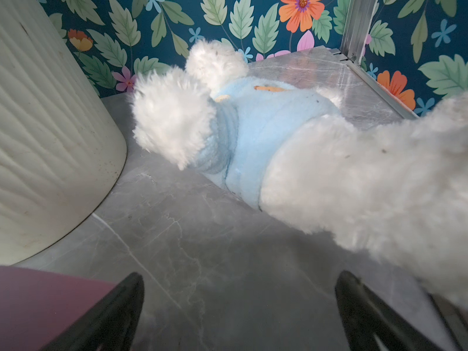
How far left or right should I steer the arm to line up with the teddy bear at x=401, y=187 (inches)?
2.5 inches to the right
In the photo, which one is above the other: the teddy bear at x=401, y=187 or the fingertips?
the teddy bear at x=401, y=187
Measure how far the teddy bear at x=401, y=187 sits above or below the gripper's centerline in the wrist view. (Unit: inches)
1.9 inches up
